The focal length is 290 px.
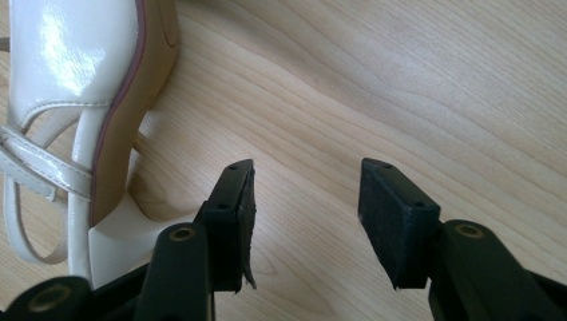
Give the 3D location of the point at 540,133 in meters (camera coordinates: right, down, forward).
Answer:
(0.136, -0.014, 0.152)

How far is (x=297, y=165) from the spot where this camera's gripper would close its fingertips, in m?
0.051

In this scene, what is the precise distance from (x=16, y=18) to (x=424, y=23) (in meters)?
0.179

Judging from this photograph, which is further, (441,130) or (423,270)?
(441,130)

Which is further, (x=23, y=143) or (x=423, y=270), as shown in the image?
(x=23, y=143)

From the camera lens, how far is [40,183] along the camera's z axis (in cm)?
11.2

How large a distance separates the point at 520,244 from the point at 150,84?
0.667ft

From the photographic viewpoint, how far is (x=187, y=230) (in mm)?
71

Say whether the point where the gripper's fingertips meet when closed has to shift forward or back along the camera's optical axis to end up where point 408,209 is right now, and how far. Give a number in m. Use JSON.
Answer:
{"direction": "back", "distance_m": 0.043}

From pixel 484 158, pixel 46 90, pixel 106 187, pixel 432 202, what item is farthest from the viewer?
pixel 484 158

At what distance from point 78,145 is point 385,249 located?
0.119 metres

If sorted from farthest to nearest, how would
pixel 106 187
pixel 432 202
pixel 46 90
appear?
pixel 106 187 > pixel 46 90 > pixel 432 202

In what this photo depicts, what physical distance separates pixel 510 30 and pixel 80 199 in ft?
0.725

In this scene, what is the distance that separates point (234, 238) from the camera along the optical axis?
7.3 cm

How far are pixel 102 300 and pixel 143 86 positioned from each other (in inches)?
3.41

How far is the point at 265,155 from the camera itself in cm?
16.5

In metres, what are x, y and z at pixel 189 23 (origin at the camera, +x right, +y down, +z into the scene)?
(-0.054, -0.078, 0.165)

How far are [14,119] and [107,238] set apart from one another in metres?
0.059

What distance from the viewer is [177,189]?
0.170 metres

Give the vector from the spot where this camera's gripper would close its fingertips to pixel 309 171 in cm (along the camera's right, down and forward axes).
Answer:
(0.6, 0.0, 5.1)

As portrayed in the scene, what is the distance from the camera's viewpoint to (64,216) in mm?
173

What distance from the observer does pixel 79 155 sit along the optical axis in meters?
0.115

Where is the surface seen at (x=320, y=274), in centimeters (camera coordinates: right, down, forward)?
(2.1, 6.5, 16.5)

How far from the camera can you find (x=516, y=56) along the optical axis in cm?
15.1

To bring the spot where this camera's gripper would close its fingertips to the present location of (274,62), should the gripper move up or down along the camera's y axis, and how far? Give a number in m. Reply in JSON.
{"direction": "up", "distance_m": 0.061}

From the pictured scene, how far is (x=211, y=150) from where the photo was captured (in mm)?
167

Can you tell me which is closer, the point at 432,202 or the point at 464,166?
the point at 432,202
